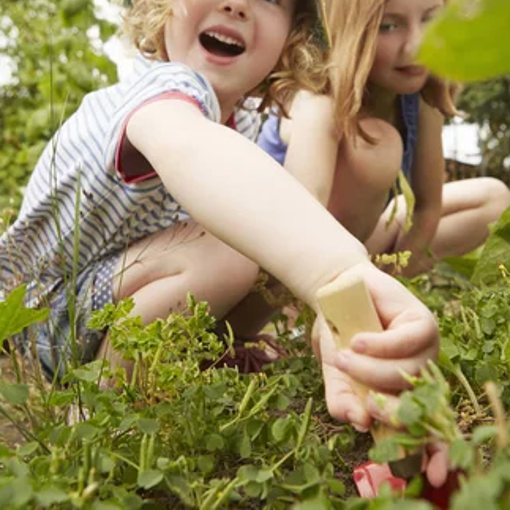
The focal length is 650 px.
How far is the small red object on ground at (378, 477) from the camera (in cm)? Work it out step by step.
Opposite edges: (353, 481), (406, 481)
Actual span ≈ 2.3 cm
Span in the image = 406 - 353 = 53 px
Distance = focal length * actual span / span in the image = 650 * 2.3 / 53 = 28.2 cm
